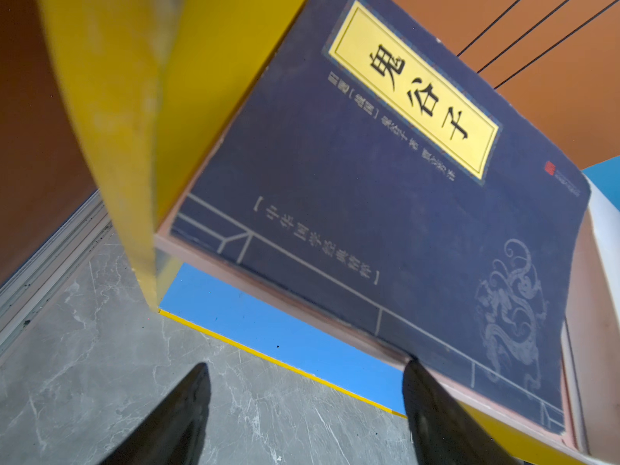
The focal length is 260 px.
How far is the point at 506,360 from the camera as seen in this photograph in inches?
4.42

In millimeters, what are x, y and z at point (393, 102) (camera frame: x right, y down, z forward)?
(37, -54, 115)

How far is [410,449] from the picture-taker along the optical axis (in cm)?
55.6

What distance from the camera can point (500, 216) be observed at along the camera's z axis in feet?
0.414

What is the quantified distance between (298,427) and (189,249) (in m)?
0.503

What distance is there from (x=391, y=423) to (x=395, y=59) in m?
0.636

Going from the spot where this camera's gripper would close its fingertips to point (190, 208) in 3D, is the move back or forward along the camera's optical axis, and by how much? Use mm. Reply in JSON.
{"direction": "back", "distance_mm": 24}

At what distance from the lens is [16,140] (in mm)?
256

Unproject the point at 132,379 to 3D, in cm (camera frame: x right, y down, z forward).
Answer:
(-25.4, 19.5, 37.3)

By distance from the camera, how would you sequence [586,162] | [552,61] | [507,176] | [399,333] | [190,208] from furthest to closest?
[586,162], [552,61], [507,176], [399,333], [190,208]

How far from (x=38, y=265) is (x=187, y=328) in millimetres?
227

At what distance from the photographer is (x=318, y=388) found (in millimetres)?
499

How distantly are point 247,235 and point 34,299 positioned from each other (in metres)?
0.464

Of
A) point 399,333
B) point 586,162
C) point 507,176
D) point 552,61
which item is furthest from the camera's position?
point 586,162

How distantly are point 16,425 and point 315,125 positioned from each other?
1.588 feet

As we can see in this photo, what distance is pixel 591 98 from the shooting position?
13.76 inches

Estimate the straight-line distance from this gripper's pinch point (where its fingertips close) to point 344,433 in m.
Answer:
0.510

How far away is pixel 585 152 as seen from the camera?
0.404 meters

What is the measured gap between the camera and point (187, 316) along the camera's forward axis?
30.3cm

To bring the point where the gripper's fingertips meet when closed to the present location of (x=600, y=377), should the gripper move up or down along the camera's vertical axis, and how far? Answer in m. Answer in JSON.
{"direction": "down", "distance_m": 0.022}

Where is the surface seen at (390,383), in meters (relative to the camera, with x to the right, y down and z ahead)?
(0.124, 0.219, 0.409)

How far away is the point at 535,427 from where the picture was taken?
4.45 inches

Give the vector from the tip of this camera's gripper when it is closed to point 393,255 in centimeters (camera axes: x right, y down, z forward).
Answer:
(3.3, -4.1, 0.4)

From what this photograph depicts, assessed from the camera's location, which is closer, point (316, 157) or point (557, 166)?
point (316, 157)

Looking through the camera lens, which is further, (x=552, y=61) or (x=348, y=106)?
(x=552, y=61)

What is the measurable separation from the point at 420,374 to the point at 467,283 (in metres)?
0.046

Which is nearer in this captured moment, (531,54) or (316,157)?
(316,157)
